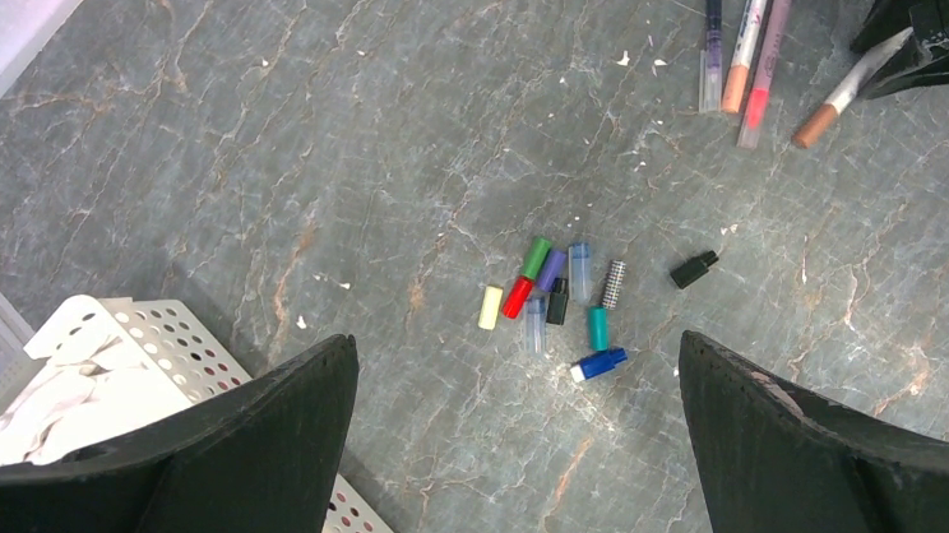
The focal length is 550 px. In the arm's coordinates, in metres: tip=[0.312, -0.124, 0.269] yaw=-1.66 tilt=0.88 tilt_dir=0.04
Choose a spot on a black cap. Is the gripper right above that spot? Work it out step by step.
Black cap: at (691, 270)
Going straight down, the gripper lands at: (571, 294)
Gap right in the image ~ 0.084 m
Gap up in the image ~ 0.017 m
Image right, in the arm's axes = (cos(yaw), sin(yaw)) = (cos(-1.66), sin(-1.66)) = (-0.089, -0.996)
Image up, in the arm's axes = (-sin(yaw), cos(yaw)) = (0.996, -0.089)
Move = gap right * image right + gap up * image up = 0.084 * (-0.089, -0.996) + 0.017 * (0.996, -0.089) = (0.009, -0.085) m
Goal = tip + move = (0.312, -0.124) + (0.009, -0.085) = (0.321, -0.209) m
Distance to move = sqrt(0.009**2 + (-0.085)**2) = 0.085 m
Lined up (within 0.02 m)? 0.085 >= 0.02, so no
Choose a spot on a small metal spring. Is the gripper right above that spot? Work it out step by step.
Small metal spring: at (616, 268)
Going straight down, the gripper lands at: (571, 294)
Gap right in the image ~ 0.032 m
Gap up in the image ~ 0.019 m
Image right, in the arm's axes = (cos(yaw), sin(yaw)) = (cos(-1.66), sin(-1.66)) = (-0.089, -0.996)
Image up, in the arm's axes = (-sin(yaw), cos(yaw)) = (0.996, -0.089)
Move = gap right * image right + gap up * image up = 0.032 * (-0.089, -0.996) + 0.019 * (0.996, -0.089) = (0.016, -0.034) m
Goal = tip + move = (0.312, -0.124) + (0.016, -0.034) = (0.328, -0.158) m
Distance to move = sqrt(0.016**2 + (-0.034)**2) = 0.038 m
Lined up (within 0.02 m)? 0.038 >= 0.02, so no
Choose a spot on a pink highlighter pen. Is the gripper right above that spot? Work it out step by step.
Pink highlighter pen: at (782, 4)
Going straight down, the gripper lands at: (571, 294)
Gap right in the image ~ 0.145 m
Gap up in the image ~ 0.198 m
Image right, in the arm's axes = (cos(yaw), sin(yaw)) = (cos(-1.66), sin(-1.66)) = (-0.089, -0.996)
Image up, in the arm's axes = (-sin(yaw), cos(yaw)) = (0.996, -0.089)
Move = gap right * image right + gap up * image up = 0.145 * (-0.089, -0.996) + 0.198 * (0.996, -0.089) = (0.184, -0.162) m
Goal = tip + move = (0.312, -0.124) + (0.184, -0.162) = (0.496, -0.286) m
Distance to move = sqrt(0.184**2 + (-0.162)**2) = 0.245 m
Lined up (within 0.02 m)? 0.245 >= 0.02, so no
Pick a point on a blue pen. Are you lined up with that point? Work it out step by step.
Blue pen: at (711, 83)
Going straight down, the gripper lands at: (571, 294)
Gap right in the image ~ 0.098 m
Gap up in the image ~ 0.147 m
Image right, in the arm's axes = (cos(yaw), sin(yaw)) = (cos(-1.66), sin(-1.66)) = (-0.089, -0.996)
Image up, in the arm's axes = (-sin(yaw), cos(yaw)) = (0.996, -0.089)
Move = gap right * image right + gap up * image up = 0.098 * (-0.089, -0.996) + 0.147 * (0.996, -0.089) = (0.138, -0.111) m
Goal = tip + move = (0.312, -0.124) + (0.138, -0.111) = (0.450, -0.235) m
Distance to move = sqrt(0.138**2 + (-0.111)**2) = 0.177 m
Lined up (within 0.02 m)? 0.177 >= 0.02, so no
